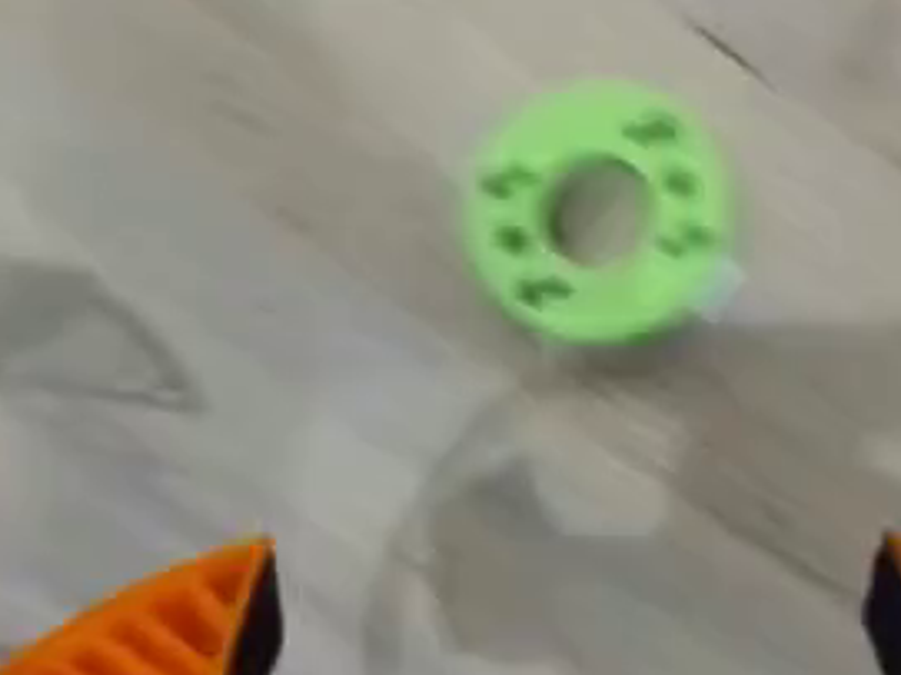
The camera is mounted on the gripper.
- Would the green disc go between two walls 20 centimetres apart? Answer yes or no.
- yes
